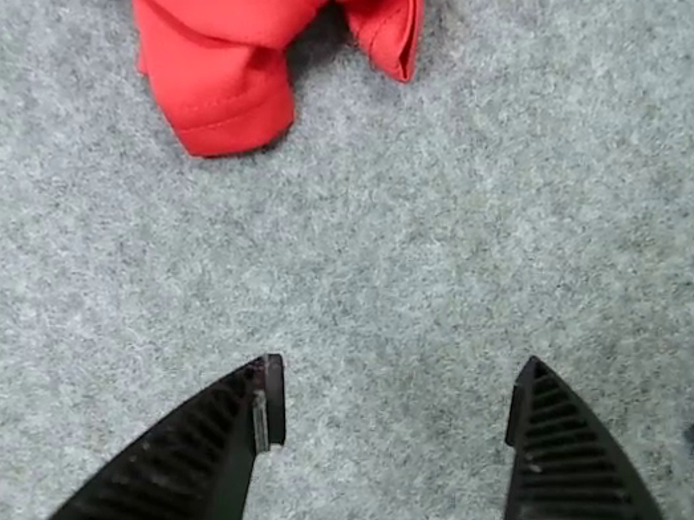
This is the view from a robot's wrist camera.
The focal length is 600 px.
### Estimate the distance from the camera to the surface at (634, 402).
Its depth is about 20.0 cm.

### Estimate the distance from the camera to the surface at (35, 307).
Its depth is about 19.0 cm.

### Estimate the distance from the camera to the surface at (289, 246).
Its depth is about 19.1 cm.

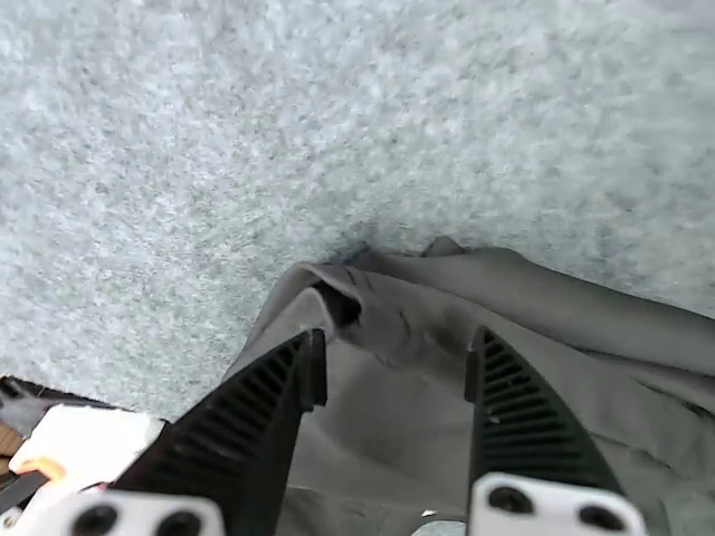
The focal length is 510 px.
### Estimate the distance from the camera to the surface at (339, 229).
Its depth is about 17.4 cm.

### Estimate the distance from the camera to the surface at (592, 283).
Its depth is about 17.0 cm.

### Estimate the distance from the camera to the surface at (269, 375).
Its depth is about 11.1 cm.

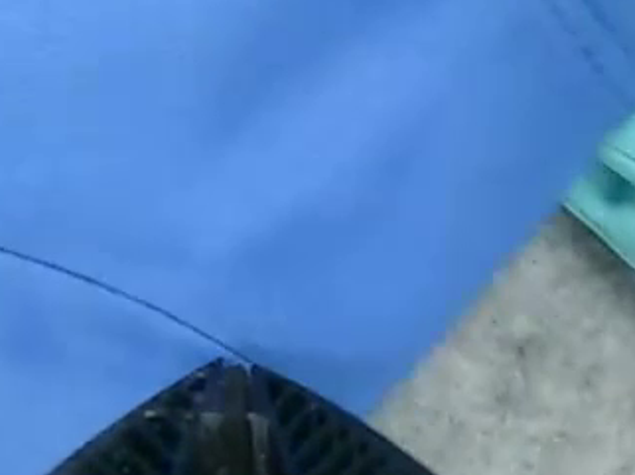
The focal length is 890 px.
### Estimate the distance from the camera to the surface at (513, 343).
Its depth is about 16.2 cm.

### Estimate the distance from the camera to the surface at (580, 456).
Its depth is about 17.3 cm.

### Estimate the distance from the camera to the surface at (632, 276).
Its depth is about 16.6 cm.

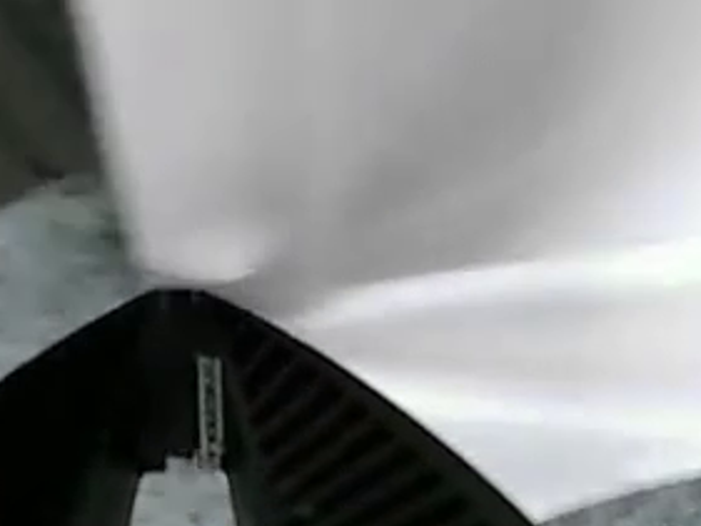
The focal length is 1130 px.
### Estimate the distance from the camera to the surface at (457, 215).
Its depth is about 13.2 cm.

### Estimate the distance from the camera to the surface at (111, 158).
Its depth is about 11.2 cm.

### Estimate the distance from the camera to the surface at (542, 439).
Its depth is about 16.0 cm.

